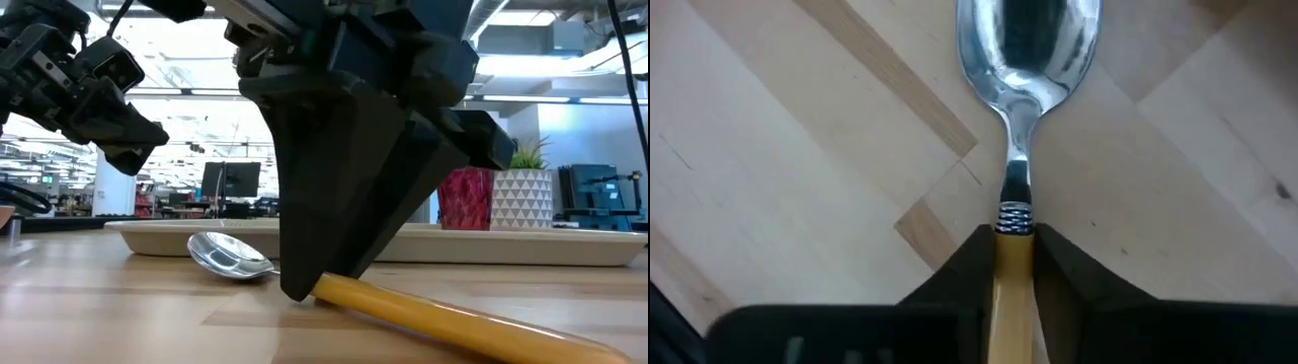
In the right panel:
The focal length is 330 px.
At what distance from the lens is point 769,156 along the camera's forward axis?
0.119 metres

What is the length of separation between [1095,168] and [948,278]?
0.062m

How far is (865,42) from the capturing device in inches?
4.34

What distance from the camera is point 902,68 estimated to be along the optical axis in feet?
0.361

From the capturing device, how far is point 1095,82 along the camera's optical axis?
0.102 m

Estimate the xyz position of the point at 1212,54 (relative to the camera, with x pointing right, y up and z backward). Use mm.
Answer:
(70, 38, -97)

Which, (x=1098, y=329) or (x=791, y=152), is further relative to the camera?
(x=791, y=152)

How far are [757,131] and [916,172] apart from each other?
0.060m

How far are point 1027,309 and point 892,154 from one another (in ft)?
0.217

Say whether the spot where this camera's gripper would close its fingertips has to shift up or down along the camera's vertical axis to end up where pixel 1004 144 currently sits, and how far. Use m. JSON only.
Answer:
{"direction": "up", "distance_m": 0.032}

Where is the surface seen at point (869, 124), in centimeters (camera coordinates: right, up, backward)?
(-3.7, 2.1, -11.3)

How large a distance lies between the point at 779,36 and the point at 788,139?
0.036 meters

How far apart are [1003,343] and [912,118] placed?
77 mm

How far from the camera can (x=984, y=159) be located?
11.2 centimetres

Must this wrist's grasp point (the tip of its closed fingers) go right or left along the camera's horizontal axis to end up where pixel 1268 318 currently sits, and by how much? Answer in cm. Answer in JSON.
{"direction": "right", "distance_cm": 2.1}

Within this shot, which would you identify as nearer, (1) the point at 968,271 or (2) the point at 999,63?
(1) the point at 968,271

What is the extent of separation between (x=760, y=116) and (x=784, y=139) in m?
0.012

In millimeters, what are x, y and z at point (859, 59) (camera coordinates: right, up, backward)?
(-39, 42, -111)

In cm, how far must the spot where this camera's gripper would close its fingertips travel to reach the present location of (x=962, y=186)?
2.4

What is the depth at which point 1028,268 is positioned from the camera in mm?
97

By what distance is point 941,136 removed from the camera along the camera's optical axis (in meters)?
0.111

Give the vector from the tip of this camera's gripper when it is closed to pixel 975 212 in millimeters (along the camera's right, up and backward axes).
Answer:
(-11, 9, -4)

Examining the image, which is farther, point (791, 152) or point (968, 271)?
point (791, 152)

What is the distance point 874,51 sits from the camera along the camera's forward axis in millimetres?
110

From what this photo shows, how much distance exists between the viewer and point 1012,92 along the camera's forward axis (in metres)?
0.105
